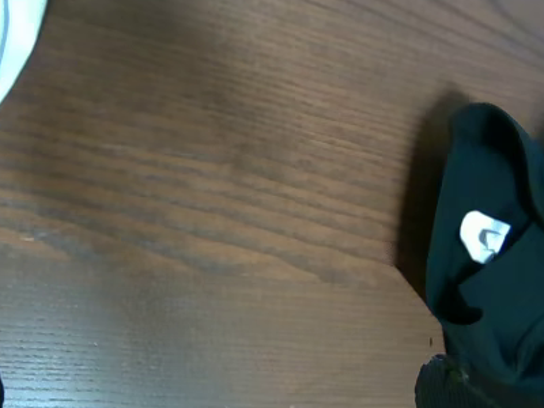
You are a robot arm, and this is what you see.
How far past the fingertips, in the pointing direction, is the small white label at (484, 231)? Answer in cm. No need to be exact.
About 21 centimeters.
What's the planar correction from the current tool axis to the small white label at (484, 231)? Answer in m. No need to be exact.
Right: 0.20 meters / down: 0.07 meters.
